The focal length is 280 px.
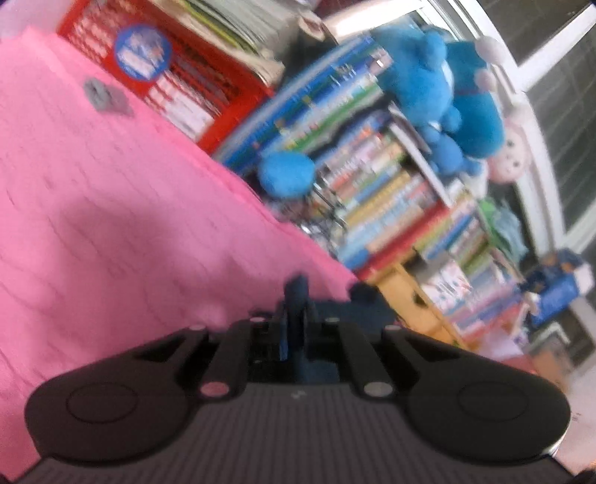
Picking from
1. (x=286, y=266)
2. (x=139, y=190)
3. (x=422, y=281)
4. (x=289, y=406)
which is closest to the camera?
(x=289, y=406)

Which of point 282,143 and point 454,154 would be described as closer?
point 282,143

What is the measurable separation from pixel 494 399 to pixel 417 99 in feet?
1.390

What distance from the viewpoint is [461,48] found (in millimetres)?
323

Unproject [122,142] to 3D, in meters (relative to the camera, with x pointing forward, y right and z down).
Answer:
(0.228, -0.178, -0.100)

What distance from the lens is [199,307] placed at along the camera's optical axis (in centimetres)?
19.2

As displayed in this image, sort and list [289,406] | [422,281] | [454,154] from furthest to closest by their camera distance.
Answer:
[422,281] > [454,154] > [289,406]

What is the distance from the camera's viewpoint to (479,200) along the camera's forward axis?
0.550m

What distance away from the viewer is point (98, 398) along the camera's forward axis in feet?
0.147

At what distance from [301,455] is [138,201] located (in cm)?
22.6

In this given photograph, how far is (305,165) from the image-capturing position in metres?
0.360

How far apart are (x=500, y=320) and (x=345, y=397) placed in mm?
857

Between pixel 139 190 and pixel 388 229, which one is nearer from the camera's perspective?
pixel 139 190

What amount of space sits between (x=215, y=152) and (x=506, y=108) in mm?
665

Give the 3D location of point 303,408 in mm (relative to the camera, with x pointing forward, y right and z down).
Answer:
(52, 1, 36)

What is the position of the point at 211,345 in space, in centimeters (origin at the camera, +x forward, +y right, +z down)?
(8.3, -2.8, 3.4)

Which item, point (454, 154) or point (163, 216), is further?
point (454, 154)

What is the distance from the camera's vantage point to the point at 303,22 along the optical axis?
265mm

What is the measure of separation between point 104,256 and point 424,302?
1.868 feet

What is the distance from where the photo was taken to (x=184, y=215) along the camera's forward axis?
24.6 cm

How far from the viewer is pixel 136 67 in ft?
0.888

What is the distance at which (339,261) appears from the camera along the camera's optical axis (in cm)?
52.0

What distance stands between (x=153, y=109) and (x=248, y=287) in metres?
0.267
